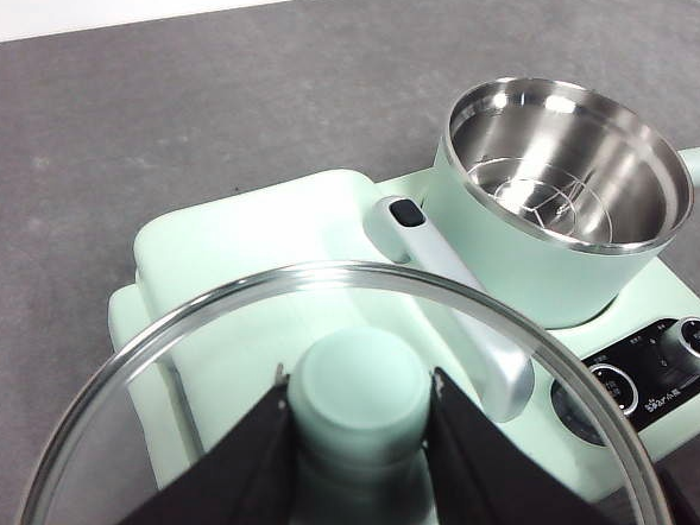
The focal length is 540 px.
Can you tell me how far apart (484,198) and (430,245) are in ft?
0.134

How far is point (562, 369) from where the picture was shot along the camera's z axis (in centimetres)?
16.8

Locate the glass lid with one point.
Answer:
(212, 333)

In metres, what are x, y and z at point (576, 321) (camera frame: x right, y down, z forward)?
(0.151, 0.039, 0.356)

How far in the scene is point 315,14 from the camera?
0.677 m

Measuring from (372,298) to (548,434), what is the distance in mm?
118

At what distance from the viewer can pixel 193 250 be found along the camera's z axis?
0.322 m

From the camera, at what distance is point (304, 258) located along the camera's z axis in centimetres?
32.8

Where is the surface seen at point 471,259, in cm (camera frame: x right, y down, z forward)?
(7.6, -0.2, 33.5)

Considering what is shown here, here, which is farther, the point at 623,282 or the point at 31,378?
the point at 31,378

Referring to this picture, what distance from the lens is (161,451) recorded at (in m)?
0.268

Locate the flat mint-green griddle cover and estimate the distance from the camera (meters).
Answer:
[271, 248], 0.330 meters

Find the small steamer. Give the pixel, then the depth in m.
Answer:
(555, 202), 0.399 m

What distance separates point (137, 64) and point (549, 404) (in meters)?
0.515

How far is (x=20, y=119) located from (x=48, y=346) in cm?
24.6

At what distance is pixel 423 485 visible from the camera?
106mm

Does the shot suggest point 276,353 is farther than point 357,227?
No

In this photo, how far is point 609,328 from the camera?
362mm

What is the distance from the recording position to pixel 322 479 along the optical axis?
0.335 feet

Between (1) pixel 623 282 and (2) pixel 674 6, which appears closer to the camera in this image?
(1) pixel 623 282
